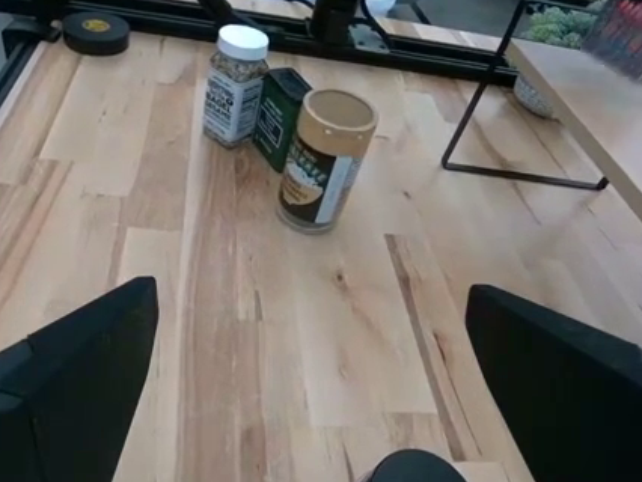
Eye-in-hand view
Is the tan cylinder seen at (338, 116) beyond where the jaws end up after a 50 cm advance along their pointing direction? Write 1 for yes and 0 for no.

0

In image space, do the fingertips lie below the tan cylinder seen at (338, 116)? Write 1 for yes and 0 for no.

1

